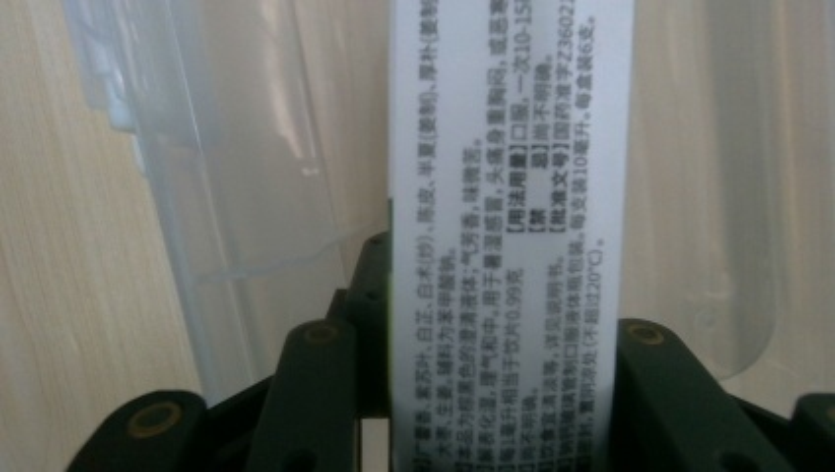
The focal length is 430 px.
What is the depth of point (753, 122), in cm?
17.5
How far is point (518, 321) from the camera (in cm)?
6.1
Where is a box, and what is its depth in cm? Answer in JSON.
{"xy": [507, 227], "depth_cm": 5.9}
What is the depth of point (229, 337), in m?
0.19
